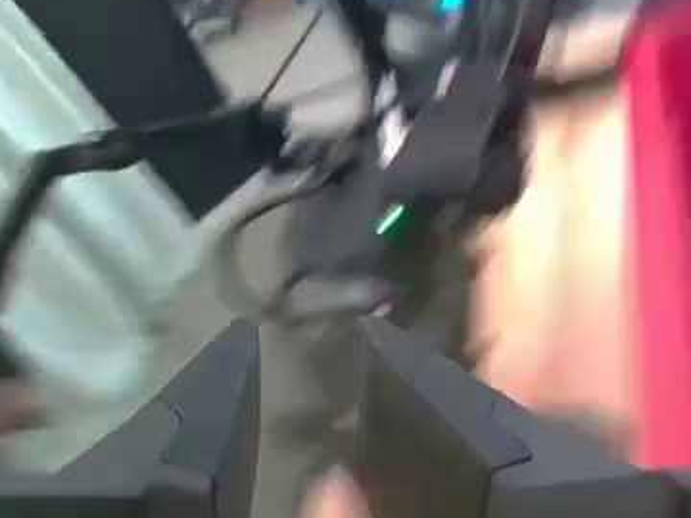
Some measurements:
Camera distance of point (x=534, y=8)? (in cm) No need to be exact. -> Point (x=534, y=8) sits about 43 cm away.
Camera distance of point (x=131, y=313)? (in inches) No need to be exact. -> The depth is 90 in.
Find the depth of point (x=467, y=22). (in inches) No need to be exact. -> 17 in, roughly.
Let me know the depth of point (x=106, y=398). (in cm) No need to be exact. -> It's 209 cm away.
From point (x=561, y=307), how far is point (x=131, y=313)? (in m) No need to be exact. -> Around 1.97 m, point to point.
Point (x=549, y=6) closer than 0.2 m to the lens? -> no
